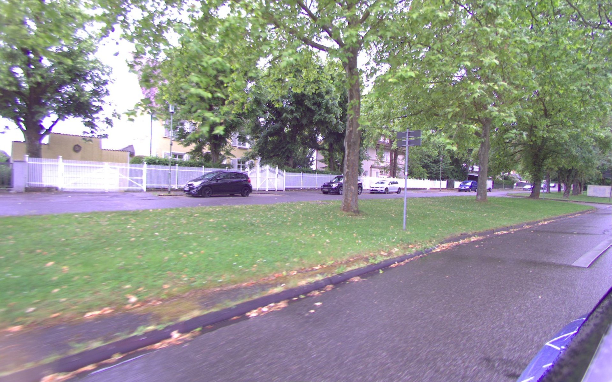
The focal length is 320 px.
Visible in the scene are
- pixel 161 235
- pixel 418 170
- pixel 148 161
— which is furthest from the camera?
pixel 418 170

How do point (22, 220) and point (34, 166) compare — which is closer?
point (22, 220)

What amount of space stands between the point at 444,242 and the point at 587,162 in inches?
1020

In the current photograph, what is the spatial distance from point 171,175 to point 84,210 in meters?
11.9

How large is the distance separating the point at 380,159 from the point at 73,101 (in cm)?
4402

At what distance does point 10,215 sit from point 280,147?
80.2ft

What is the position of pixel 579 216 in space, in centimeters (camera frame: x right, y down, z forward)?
(1563, 161, 1780)

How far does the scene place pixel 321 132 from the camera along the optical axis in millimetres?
39147

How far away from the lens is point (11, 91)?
51.4 feet

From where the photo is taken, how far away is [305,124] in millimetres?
31150

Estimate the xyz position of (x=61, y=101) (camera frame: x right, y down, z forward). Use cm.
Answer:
(-1292, -447, 1698)

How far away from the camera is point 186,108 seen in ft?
22.8

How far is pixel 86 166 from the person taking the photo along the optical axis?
2190 centimetres

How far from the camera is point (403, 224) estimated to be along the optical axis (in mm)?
10149

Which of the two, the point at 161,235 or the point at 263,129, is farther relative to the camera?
the point at 263,129

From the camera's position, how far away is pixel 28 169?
16.0 metres

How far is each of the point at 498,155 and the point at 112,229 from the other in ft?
101

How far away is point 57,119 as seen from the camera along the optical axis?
675 inches

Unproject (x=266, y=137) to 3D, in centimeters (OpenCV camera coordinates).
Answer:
(-355, -480, 3194)

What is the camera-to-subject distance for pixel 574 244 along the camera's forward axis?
8709 millimetres

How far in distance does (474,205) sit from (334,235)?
13.7 meters

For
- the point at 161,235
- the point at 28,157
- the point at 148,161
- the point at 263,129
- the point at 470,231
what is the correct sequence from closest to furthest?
the point at 161,235
the point at 470,231
the point at 28,157
the point at 148,161
the point at 263,129

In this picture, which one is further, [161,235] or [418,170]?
[418,170]
